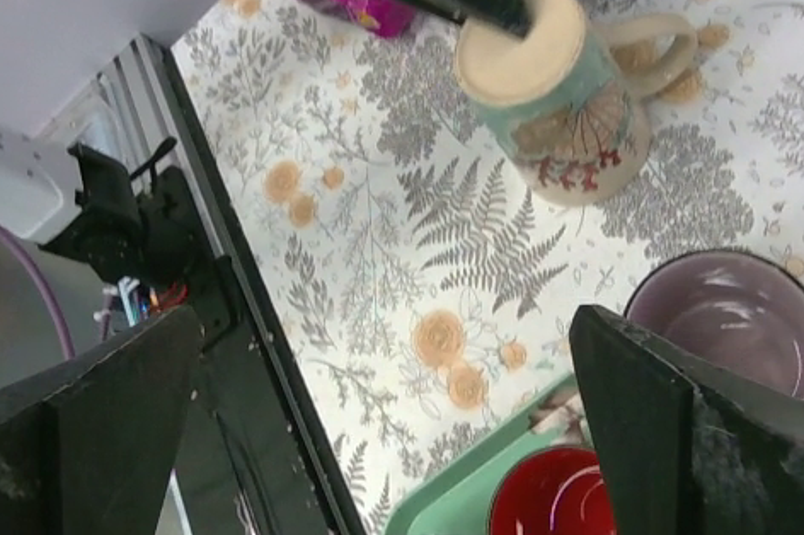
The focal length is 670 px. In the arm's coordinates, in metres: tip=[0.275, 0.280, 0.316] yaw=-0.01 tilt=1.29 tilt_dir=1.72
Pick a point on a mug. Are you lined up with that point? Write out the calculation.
Mug: at (561, 109)
Where the gripper would land if lowered vertically: (632, 435)
Gap right in the picture ~ 0.005 m (measured in the arm's xy plane; from this camera angle, the point appears left of the landing spot)
Gap up in the picture ~ 0.158 m
Picture right, in the arm's axes = (cos(yaw), sin(yaw)) = (cos(-0.01), sin(-0.01)) = (1.000, -0.010)
Picture up, in the arm's axes = (-sin(yaw), cos(yaw)) = (0.010, 1.000)
Move = gap right * picture right + gap up * picture up = 0.005 * (1.000, -0.010) + 0.158 * (0.010, 1.000) = (0.007, 0.158) m
Goal = tip + move = (0.275, 0.280) + (0.007, 0.158) = (0.282, 0.438) m
Length of the move = sqrt(0.007**2 + 0.158**2) = 0.158 m
Lined up (within 0.02 m)? 0.158 >= 0.02, so no
